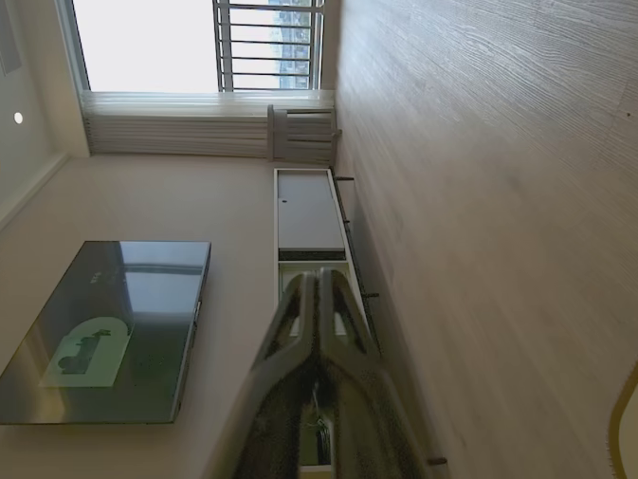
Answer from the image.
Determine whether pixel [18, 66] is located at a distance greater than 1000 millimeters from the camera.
yes

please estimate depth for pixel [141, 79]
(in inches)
About 147.8 inches.

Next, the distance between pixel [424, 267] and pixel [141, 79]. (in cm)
It comes to 314.0 centimeters.

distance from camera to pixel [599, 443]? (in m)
Estimated at 0.749 meters.

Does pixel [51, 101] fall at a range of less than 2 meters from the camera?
no

